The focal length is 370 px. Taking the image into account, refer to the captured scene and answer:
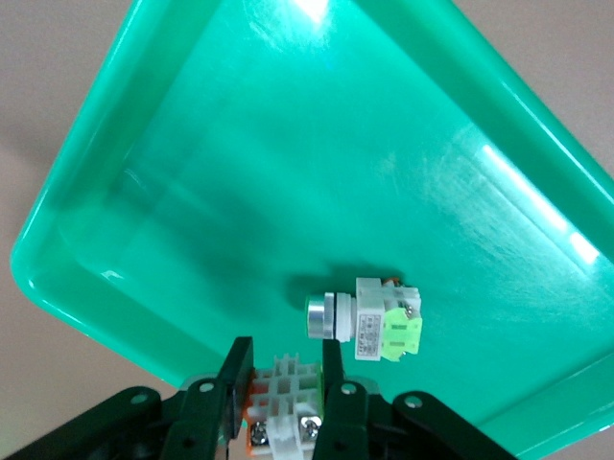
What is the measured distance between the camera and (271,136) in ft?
0.610

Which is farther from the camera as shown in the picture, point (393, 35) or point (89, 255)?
point (89, 255)

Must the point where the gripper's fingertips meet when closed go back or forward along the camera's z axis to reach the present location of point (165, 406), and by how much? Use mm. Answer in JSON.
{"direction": "back", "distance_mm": 51}

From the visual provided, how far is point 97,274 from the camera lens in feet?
0.766

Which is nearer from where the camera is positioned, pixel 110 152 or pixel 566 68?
pixel 566 68

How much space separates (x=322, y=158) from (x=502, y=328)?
155 mm

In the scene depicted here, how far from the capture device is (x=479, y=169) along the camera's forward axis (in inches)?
7.31

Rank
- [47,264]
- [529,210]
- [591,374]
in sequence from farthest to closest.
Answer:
[591,374] → [47,264] → [529,210]

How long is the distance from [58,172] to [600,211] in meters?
0.255

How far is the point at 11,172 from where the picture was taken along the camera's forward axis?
20.5 centimetres

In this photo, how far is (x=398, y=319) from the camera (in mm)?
193

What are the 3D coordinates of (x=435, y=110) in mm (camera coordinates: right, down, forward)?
(59, -58, 174)

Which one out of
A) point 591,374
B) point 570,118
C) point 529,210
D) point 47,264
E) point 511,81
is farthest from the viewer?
point 591,374

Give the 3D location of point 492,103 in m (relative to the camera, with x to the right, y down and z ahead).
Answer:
(0.078, -0.056, 0.157)

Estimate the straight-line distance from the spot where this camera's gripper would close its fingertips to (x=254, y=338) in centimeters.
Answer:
8.9

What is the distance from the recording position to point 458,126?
0.580 ft

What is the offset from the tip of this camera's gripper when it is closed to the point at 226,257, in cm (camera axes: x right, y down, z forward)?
(-3.9, -4.8, 5.6)

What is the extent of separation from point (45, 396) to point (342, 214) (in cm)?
28.4

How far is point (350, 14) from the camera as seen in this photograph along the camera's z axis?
6.25 inches

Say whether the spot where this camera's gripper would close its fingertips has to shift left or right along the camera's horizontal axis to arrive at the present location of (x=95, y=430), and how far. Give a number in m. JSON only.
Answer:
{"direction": "left", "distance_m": 0.045}

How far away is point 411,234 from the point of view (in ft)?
0.673

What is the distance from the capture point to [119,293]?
0.781 ft

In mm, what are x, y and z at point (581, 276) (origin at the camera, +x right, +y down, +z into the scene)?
(155, 24, 210)

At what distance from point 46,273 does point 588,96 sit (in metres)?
0.298

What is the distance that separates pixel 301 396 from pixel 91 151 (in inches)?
5.75

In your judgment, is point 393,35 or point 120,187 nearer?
point 393,35

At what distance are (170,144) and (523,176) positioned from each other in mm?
180
